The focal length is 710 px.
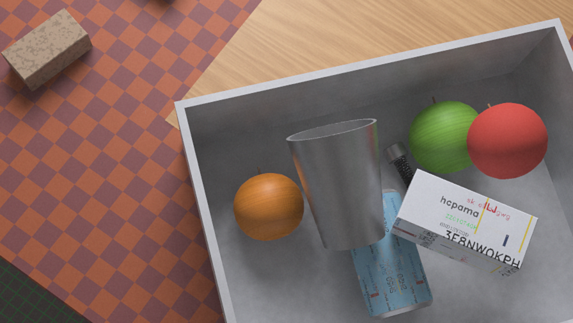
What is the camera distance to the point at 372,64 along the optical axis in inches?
27.54

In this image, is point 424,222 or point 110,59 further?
point 110,59

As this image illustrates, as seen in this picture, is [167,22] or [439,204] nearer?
[439,204]

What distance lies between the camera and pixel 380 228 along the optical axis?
0.664 meters

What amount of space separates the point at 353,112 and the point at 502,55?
0.172 meters

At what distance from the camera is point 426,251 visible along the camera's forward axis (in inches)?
30.33

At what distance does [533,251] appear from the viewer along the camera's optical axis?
780 millimetres

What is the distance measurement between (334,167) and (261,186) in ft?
0.330

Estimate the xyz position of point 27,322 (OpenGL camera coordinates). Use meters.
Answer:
(-0.485, -0.300, -1.337)

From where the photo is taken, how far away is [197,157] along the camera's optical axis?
30.70 inches

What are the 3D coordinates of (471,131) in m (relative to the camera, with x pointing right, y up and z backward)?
(0.180, 0.030, -0.694)

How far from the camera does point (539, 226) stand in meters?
0.789

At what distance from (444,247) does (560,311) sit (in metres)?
0.192

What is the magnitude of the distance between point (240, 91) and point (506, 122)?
0.252m

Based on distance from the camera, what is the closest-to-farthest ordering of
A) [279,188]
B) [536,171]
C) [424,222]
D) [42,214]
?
[424,222] → [279,188] → [42,214] → [536,171]

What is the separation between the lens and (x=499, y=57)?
77.8cm

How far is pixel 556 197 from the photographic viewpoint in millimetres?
800
